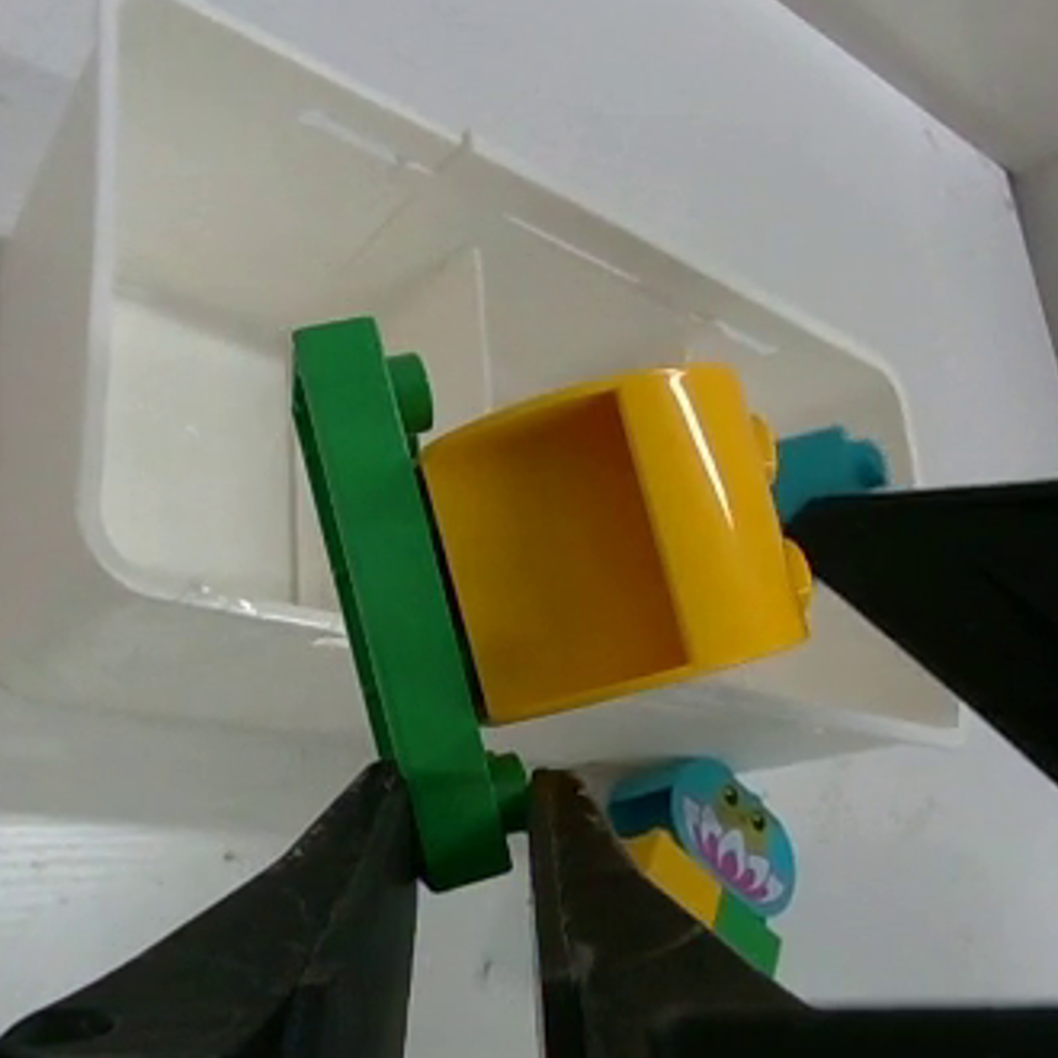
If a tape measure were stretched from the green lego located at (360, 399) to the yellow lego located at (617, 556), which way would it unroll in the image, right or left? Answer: right
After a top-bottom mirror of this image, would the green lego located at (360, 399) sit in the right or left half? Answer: left
